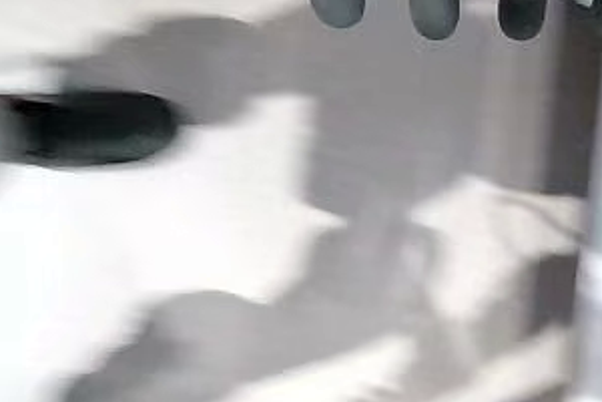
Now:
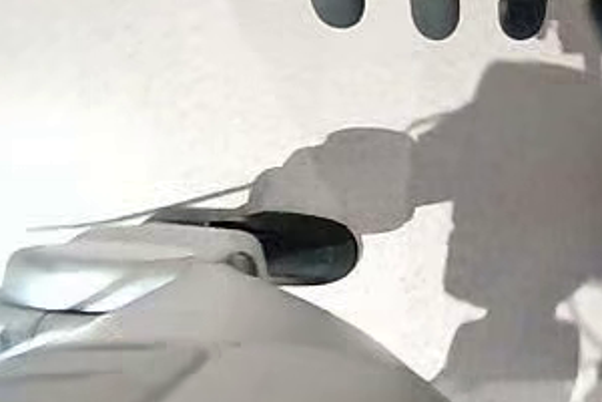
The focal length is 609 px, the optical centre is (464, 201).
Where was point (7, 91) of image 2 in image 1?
out of view
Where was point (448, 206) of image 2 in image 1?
[302, 106]
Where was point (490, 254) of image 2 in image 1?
[349, 160]
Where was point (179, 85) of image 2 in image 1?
out of view
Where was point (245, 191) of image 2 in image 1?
[55, 83]
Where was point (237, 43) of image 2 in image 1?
out of view
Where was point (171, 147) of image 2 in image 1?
out of view
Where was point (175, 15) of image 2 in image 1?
out of view
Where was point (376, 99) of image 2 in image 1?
out of view
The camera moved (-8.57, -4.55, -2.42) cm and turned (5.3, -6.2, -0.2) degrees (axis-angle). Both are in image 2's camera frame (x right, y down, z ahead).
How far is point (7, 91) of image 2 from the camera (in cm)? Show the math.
In image 1: out of view, so can't triangulate
Estimated depth ≈ 58.3 cm
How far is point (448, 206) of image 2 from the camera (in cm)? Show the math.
In image 1: (302, 106)
Lens distortion: small
Corrected for the turn = (302, 106) rotated by (-5.3, 6.2, 0.2) degrees = (372, 164)
Parallax in x = 372 − 448 = -76 px
Pixels from centre = 372 − 464 = -92 px
Depth = (focal length × move right − pixels from centre × move ahead) / parallax = (609 × (-8.57) − (-92) × (-2.42)) / (-76) = (-5219.13 − 222.64) / (-76) = -5441.77 / (-76) = 71.6 cm
